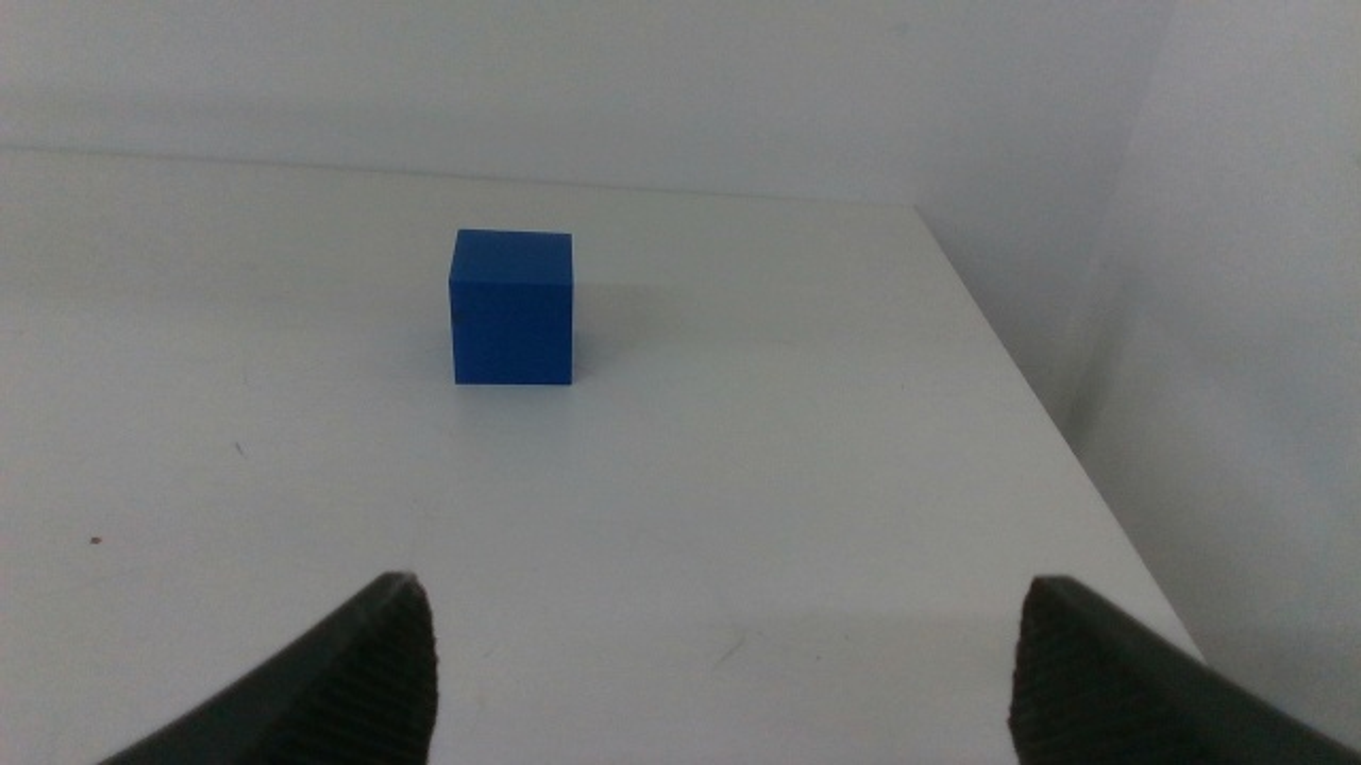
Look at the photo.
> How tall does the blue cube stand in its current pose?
5.1 cm.
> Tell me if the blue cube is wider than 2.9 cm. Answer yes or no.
Yes.
